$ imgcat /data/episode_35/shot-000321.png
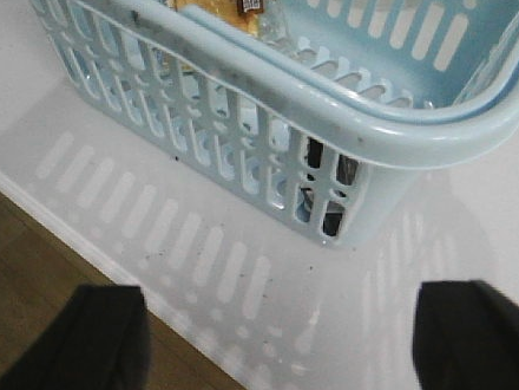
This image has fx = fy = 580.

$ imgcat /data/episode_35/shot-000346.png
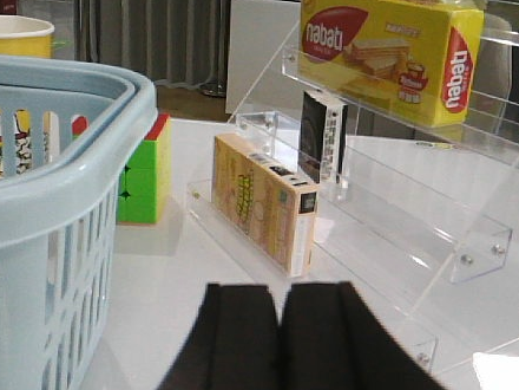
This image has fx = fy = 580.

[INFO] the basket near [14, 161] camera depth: 15.7 inches.
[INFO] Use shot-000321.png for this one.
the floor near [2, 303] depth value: 46.2 inches.
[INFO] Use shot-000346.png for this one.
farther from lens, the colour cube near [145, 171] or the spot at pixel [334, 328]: The colour cube near [145, 171].
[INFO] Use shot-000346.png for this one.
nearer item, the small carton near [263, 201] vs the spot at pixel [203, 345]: The spot at pixel [203, 345].
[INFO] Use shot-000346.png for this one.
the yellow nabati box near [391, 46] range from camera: 18.7 inches.
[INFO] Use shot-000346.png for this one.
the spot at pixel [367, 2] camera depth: 19.3 inches.
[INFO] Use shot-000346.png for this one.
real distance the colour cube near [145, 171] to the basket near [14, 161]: 6.6 inches.
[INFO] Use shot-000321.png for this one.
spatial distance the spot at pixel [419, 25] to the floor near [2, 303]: 40.8 inches.
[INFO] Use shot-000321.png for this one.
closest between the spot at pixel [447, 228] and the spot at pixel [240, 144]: The spot at pixel [240, 144].
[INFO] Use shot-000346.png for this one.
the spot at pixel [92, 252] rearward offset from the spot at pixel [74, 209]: 4.5 inches.
